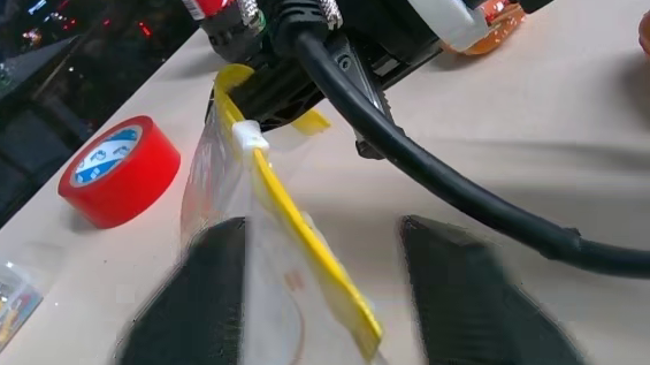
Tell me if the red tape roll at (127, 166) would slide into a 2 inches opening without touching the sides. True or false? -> false
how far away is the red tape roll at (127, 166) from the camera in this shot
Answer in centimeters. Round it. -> approx. 38 centimeters
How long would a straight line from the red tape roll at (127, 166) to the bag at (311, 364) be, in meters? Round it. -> approx. 0.25 meters
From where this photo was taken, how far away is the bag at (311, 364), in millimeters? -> approx. 210 millimeters
